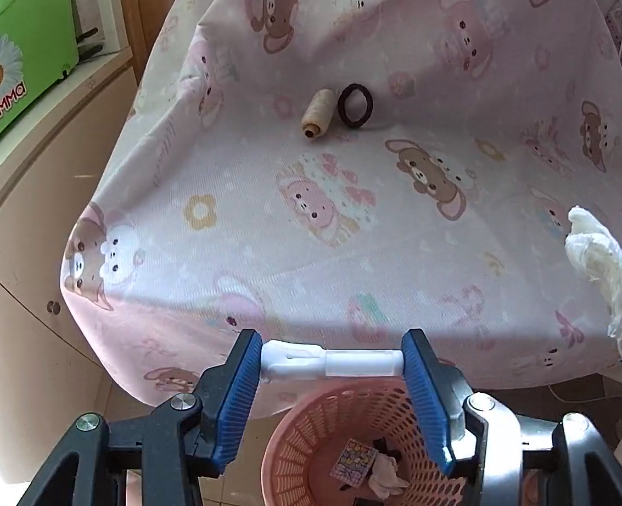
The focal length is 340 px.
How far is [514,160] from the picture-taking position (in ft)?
0.92

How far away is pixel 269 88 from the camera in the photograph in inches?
11.52

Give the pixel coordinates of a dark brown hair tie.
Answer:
(355, 104)

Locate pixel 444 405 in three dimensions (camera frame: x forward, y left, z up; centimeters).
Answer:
(7.6, -3.4, -4.0)

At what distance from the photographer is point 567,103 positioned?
26.4cm

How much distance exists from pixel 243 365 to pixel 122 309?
14.0 cm

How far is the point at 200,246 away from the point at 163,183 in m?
0.08

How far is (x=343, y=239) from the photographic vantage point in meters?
0.22

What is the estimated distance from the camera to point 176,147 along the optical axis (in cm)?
24.4

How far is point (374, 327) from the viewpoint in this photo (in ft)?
0.58

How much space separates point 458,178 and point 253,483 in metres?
0.54

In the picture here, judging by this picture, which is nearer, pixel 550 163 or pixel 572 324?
pixel 572 324

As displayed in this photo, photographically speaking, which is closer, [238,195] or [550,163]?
[238,195]

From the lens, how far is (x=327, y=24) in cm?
25.4

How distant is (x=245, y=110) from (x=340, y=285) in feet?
0.63

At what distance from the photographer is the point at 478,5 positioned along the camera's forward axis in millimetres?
203

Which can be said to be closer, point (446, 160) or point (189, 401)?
point (189, 401)

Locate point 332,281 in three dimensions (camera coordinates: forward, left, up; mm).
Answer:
(196, -13, -16)
